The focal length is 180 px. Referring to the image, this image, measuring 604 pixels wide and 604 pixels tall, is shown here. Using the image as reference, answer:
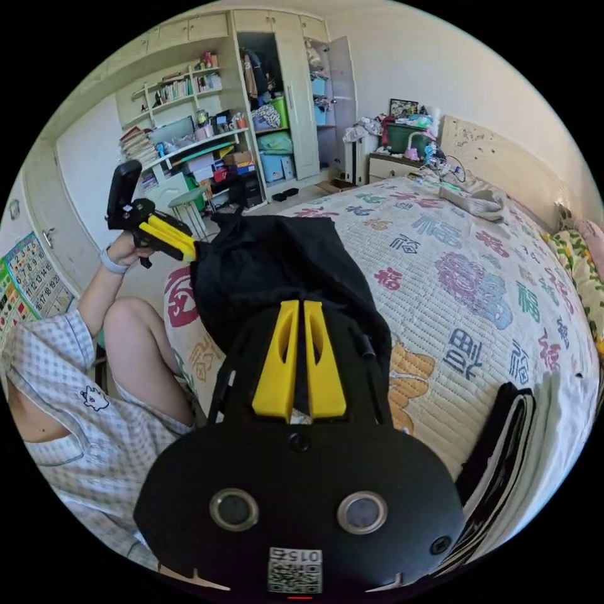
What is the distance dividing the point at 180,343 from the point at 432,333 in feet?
1.360

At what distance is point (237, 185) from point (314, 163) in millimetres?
1095

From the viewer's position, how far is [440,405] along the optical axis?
15.8cm

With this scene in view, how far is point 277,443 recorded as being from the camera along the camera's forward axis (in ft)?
0.144

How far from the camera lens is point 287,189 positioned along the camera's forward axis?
6.517ft

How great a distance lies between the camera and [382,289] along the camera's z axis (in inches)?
10.88

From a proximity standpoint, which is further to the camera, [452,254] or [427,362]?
[452,254]

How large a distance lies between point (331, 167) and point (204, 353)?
304.4 cm

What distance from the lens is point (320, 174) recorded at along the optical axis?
6.892 feet

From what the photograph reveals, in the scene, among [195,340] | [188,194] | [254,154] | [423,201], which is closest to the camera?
[195,340]

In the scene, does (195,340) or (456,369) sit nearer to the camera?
(456,369)

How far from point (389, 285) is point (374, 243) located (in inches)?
4.85

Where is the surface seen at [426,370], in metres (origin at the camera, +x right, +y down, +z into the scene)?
(0.163, 0.083, 0.190)

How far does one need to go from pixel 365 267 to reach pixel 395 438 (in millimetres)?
303

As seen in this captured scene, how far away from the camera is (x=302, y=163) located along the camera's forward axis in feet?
5.991

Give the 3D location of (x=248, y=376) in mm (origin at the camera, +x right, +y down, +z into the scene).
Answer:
(-23, 29, 70)

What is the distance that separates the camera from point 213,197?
1.785 metres

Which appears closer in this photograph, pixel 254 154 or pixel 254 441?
pixel 254 441

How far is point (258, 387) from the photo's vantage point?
0.066 metres

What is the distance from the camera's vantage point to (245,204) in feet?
5.809

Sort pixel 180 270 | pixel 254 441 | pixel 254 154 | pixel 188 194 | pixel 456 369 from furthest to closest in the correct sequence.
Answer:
pixel 254 154 → pixel 188 194 → pixel 180 270 → pixel 456 369 → pixel 254 441

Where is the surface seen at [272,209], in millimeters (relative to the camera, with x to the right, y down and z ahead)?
(-335, -1068, 1774)

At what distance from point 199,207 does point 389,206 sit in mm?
1979
